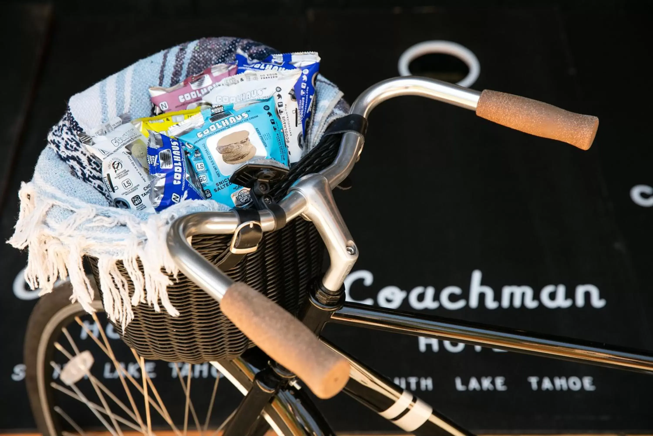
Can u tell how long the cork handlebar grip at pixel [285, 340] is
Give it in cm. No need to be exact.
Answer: 15 centimetres
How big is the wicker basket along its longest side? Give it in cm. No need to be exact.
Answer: 36 centimetres
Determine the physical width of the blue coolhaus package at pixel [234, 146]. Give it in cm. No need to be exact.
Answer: 13 centimetres
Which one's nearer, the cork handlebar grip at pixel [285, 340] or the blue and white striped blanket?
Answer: the cork handlebar grip
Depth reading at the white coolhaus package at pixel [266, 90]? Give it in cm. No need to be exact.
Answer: 138 centimetres
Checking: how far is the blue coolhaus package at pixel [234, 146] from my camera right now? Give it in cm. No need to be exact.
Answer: 133 centimetres
